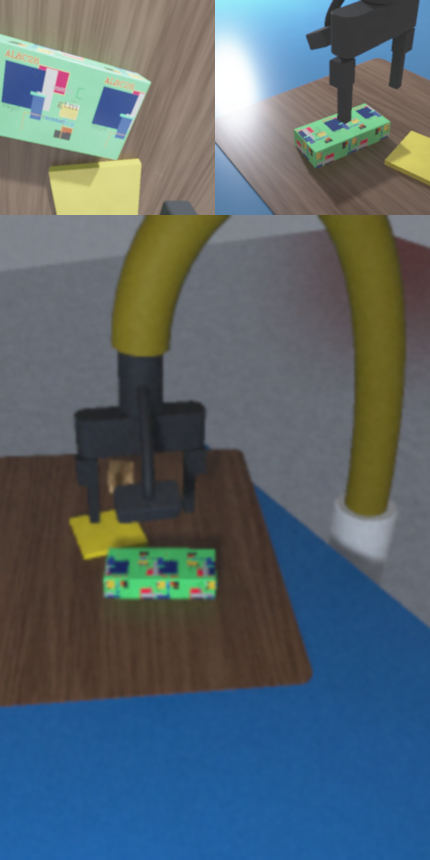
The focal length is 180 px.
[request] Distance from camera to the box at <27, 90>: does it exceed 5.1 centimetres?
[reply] Yes
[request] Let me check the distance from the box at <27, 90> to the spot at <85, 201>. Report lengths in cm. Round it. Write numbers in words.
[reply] Thirteen centimetres
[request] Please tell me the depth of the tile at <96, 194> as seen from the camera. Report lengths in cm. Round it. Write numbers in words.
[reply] Eighteen centimetres
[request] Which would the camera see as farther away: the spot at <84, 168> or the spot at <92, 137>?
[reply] The spot at <84, 168>
